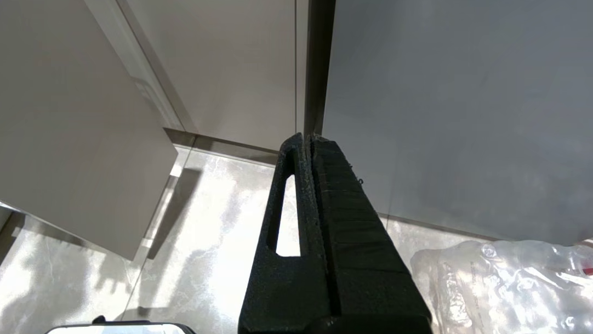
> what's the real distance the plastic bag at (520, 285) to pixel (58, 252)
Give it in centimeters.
108.7 centimeters.
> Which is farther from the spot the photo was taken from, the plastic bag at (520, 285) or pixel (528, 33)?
The plastic bag at (520, 285).
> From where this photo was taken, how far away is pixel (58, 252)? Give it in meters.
0.900 meters.
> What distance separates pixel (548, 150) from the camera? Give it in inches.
19.8 inches.
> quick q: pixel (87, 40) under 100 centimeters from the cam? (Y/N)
Y.
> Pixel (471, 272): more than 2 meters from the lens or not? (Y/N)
N.
